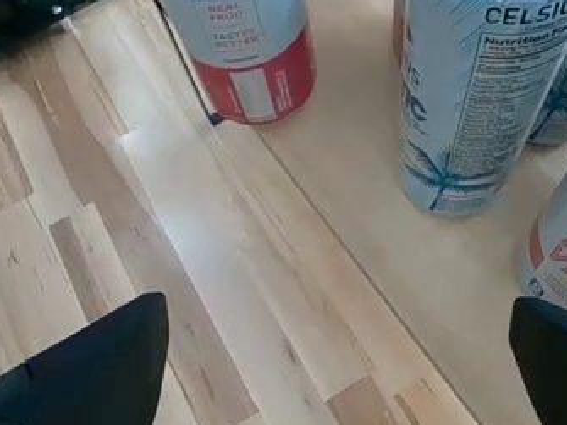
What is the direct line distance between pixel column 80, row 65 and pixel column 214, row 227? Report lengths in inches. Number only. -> 9.4
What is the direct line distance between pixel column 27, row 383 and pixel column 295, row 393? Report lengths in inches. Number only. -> 13.8
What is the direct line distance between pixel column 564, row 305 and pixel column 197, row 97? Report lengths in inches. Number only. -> 15.2
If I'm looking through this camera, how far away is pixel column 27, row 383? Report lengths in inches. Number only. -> 2.7
